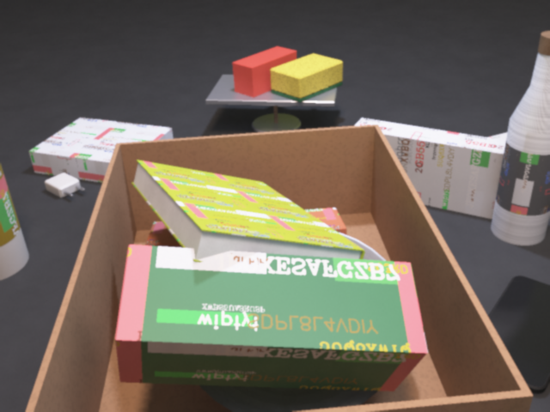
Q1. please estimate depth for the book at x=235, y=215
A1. 46.8cm

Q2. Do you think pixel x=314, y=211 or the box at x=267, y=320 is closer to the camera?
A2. the box at x=267, y=320

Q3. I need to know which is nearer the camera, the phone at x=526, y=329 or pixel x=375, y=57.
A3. the phone at x=526, y=329

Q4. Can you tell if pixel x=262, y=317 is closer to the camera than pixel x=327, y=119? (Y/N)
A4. Y

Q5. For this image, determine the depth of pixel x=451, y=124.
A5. 97.3cm

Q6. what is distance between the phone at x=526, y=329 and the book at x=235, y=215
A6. 29.9cm

